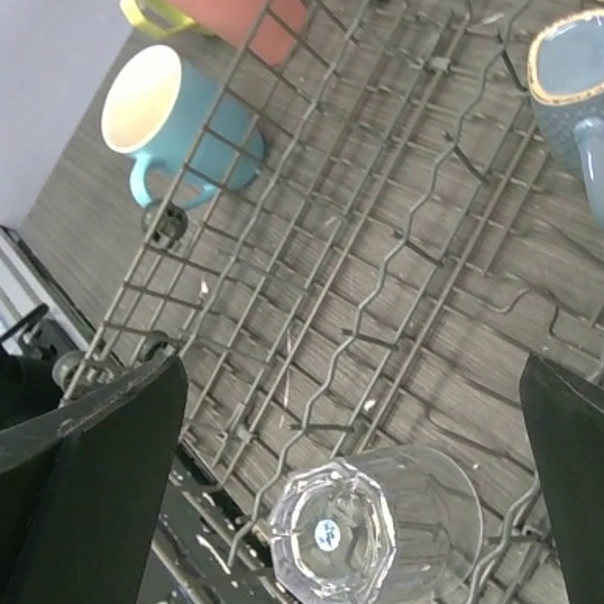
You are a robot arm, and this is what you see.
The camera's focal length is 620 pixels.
1. Suppose the glossy blue mug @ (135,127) gets flicked horizontally so it leaves the picture as soon as possible. Does it go left or right?
left
2. Which side of the frame should the arm head for if it wants to avoid the glossy blue mug: left or right?
right
